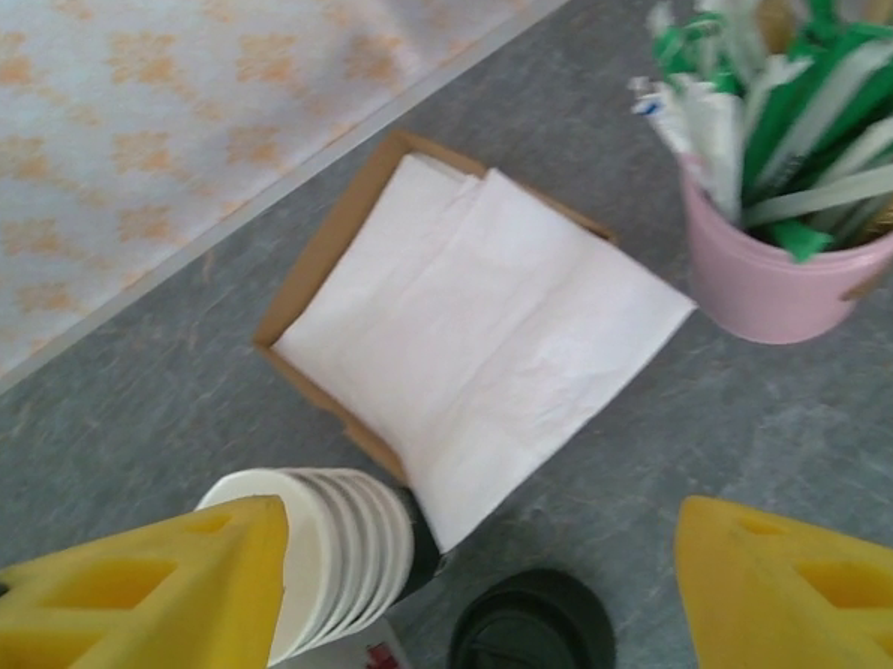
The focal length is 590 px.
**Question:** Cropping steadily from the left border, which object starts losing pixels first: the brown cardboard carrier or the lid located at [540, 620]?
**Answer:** the brown cardboard carrier

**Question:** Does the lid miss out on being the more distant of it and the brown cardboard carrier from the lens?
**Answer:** yes

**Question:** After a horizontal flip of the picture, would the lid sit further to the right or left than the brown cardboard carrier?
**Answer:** left

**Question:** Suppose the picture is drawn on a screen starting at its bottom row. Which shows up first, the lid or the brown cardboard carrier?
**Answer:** the lid

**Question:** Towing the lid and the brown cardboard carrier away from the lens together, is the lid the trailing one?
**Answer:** yes

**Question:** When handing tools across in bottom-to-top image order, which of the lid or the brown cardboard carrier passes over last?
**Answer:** the brown cardboard carrier

